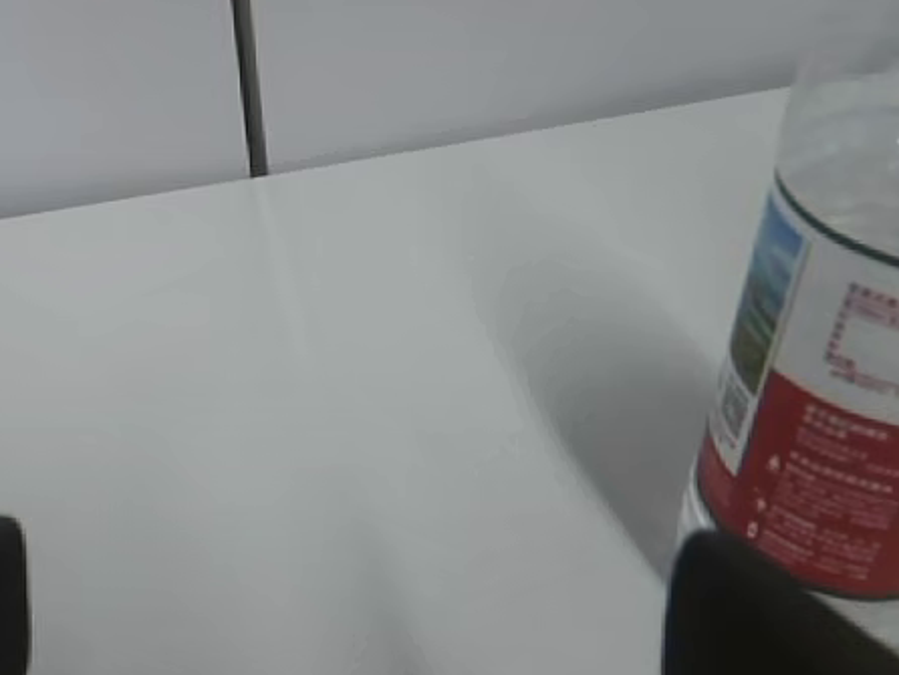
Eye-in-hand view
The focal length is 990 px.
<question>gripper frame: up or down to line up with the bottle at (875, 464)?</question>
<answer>down</answer>
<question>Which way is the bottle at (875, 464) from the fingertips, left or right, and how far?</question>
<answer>right: 10.5 centimetres</answer>
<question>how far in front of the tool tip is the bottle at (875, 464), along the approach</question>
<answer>7.5 centimetres</answer>
